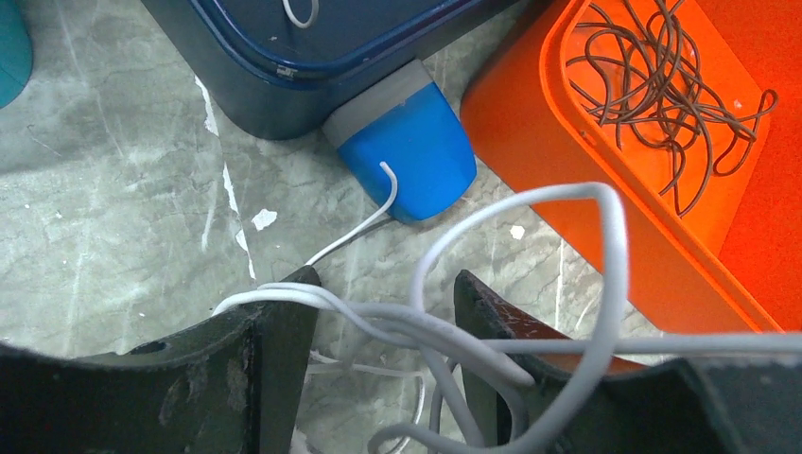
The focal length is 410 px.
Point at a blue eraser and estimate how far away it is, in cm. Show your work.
Position in the image: (396, 127)
Opposite edges: (359, 180), (456, 116)
Size in pixels = √((456 − 359)² + (180 − 116)²) = 116 px
True size ≈ 4.4 cm
Depth = focal length × true size ÷ size in pixels = 410 × 4.4 ÷ 116 = 15.6 cm
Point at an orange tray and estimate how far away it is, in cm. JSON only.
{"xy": [525, 118], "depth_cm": 14.8}
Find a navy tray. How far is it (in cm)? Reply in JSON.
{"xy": [279, 71], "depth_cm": 9.8}
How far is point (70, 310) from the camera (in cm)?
12.4
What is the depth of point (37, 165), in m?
0.123
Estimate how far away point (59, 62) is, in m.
0.127
